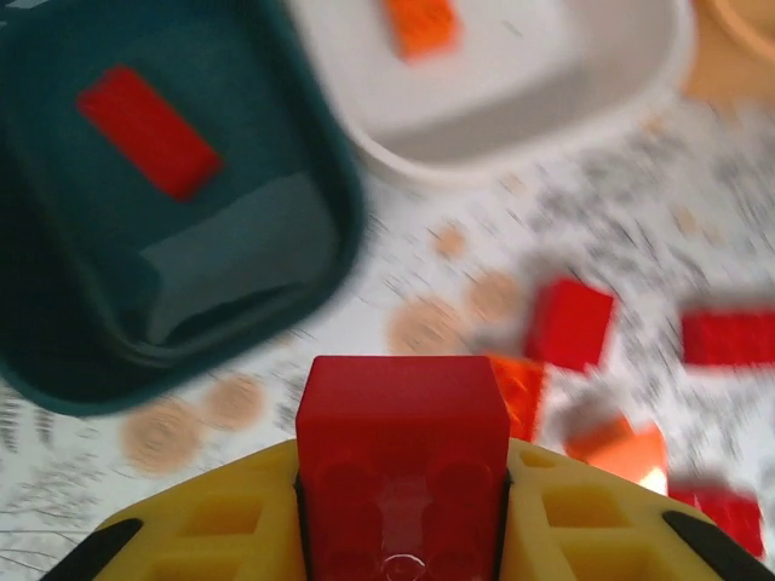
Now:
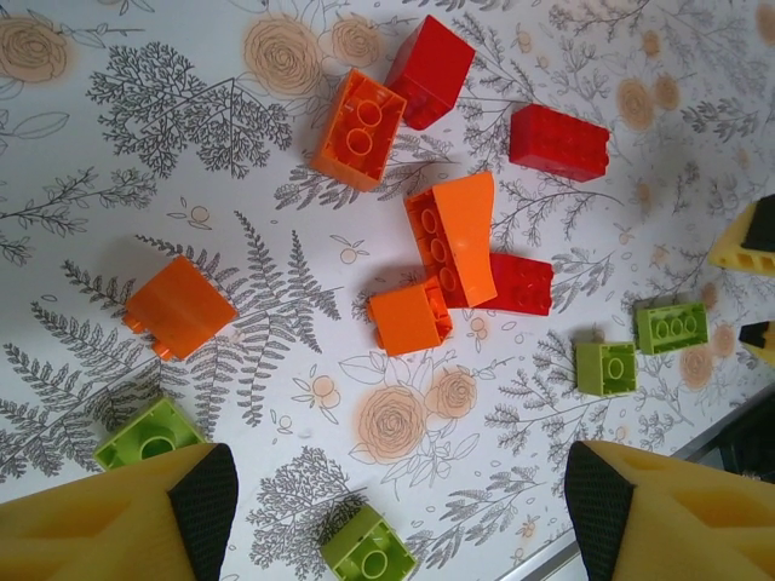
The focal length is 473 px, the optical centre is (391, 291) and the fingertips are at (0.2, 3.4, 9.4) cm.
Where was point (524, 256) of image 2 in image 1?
[720, 480]
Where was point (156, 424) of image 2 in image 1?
out of view
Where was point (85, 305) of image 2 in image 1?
out of view
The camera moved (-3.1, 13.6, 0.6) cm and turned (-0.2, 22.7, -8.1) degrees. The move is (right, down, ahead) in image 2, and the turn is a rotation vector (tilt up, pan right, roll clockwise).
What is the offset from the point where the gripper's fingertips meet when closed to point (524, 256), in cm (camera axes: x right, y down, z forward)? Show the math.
Same point in image 1: (720, 480)
Lens distortion: small
Corrected for the turn = (720, 480) rotated by (0.2, -22.7, 8.1) degrees = (469, 475)
Shift in y = 475 - 256 = 219 px
Pixels from centre = 475 - 291 = 184 px
Depth = (focal length × move down - pixels from centre × move ahead) / shift = (473 × 13.6 - 184 × 0.6) / 219 = (6432.8 - 110.4) / 219 = 6322.4 / 219 = 28.9 cm
Right of the camera = (x - centre x) × depth / focal length = (524 - 391) × 28.9 / 473 = 8.1 cm
Down from the camera = (y - centre y) × depth / focal length = (256 - 291) × 28.9 / 473 = -2.1 cm
Offset = (right, down, depth) - fingertips = (8.1, -2.1, 28.9) - (0.2, 3.4, 9.4) = (7.9, -5.5, 19.5) cm
Between the fingers? no
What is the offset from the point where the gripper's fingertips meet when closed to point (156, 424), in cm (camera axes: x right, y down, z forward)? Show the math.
Same point in image 1: out of view, so can't triangulate
Estimated depth ≈ 18.4 cm
Right of the camera = (x - centre x) × depth / focal length = (156 - 391) × 18.4 / 473 = -9.1 cm
Down from the camera = (y - centre y) × depth / focal length = (424 - 291) × 18.4 / 473 = 5.2 cm
Offset = (right, down, depth) - fingertips = (-9.1, 5.2, 18.4) - (0.2, 3.4, 9.4) = (-9.3, 1.8, 9.0) cm
Between the fingers? no
